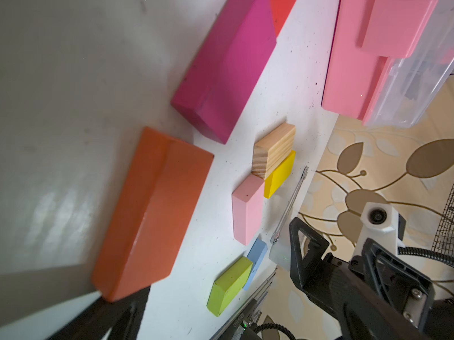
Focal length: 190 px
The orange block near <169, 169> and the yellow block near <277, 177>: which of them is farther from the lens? The yellow block.
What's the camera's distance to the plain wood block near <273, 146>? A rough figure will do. 15 cm.
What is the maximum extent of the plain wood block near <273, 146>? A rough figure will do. 6 cm.
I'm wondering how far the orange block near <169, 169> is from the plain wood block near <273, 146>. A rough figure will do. 10 cm.
